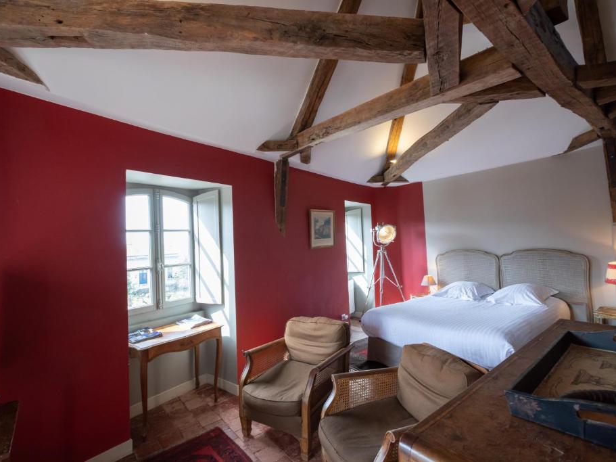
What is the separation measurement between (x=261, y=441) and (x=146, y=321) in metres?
1.74

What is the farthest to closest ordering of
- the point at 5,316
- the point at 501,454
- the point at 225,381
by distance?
the point at 225,381 → the point at 5,316 → the point at 501,454

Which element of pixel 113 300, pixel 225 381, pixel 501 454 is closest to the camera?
pixel 501 454

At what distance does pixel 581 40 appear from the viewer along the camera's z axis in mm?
2563

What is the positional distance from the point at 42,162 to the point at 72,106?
496 mm

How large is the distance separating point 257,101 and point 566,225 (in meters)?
4.27

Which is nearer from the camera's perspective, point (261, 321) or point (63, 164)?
point (63, 164)

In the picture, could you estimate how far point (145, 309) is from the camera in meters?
3.30

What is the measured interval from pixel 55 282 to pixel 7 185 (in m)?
0.71

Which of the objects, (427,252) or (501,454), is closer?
(501,454)

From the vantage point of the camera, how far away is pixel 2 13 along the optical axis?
1.42 metres

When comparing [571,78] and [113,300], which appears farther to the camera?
[113,300]

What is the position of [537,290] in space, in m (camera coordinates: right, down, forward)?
(3.01, 0.77, 3.78)

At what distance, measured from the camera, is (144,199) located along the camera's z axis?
341 cm

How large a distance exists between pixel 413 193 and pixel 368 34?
13.7 ft

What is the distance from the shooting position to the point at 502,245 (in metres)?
4.44

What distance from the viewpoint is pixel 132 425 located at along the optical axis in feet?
9.42

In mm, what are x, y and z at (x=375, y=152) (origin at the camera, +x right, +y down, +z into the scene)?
(1063, -1225, 4627)

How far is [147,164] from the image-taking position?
2.79 metres

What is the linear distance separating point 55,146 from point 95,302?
1201 millimetres

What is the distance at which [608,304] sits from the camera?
11.7 ft

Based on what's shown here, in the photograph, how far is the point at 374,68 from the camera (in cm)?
328

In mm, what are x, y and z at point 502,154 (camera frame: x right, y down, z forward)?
(2812, -1107, 4206)
